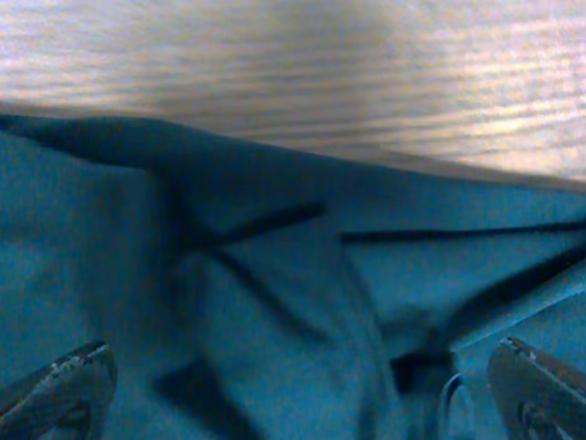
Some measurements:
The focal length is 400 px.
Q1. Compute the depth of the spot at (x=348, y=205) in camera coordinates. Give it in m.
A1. Somewhere near 0.171 m.

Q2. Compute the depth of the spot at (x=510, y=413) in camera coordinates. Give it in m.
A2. Somewhere near 0.084 m.

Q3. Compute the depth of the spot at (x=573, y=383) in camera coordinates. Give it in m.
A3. Somewhere near 0.071 m.

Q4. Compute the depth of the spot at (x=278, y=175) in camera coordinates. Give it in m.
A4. Somewhere near 0.170 m.

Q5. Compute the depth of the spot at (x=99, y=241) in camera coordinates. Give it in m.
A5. Somewhere near 0.164 m.

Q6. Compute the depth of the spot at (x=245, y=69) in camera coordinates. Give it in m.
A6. Somewhere near 0.173 m.

